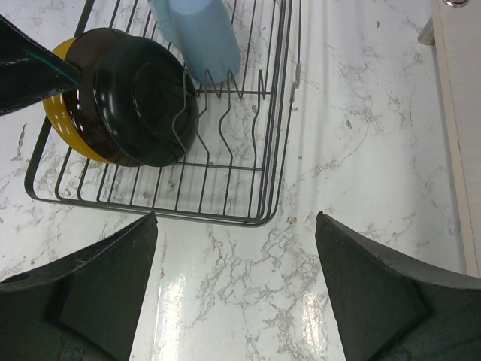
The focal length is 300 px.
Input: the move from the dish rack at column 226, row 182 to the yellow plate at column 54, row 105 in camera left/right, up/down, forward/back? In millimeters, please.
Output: left 168, up 77, back 93
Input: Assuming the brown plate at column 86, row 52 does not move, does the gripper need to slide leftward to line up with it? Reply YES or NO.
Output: YES.
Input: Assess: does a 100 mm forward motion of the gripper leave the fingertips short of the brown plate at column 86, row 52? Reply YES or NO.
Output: YES.
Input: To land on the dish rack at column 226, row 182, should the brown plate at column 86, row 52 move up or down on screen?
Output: down
